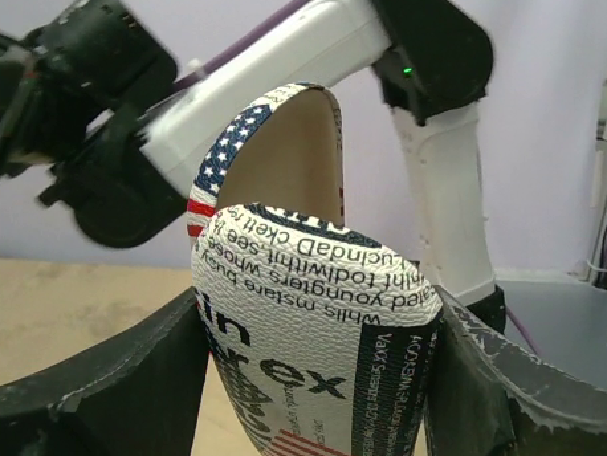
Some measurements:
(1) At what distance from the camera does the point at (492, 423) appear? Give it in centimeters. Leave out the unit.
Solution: 8
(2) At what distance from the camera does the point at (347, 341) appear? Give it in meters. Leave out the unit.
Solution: 0.11
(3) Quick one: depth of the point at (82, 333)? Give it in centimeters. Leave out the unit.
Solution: 69
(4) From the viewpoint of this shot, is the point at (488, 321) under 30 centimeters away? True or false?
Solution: false
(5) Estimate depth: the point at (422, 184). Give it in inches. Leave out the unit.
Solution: 17
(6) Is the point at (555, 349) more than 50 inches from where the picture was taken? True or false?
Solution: false
